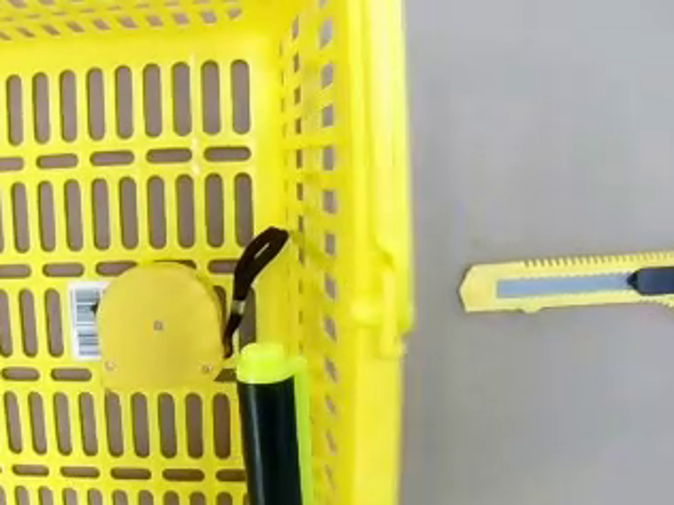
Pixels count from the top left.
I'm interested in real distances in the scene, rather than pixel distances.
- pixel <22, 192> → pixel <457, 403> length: 24.1 cm.
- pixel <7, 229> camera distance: 35.4 cm.
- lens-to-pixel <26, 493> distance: 37.5 cm.
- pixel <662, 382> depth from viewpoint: 38.5 cm.
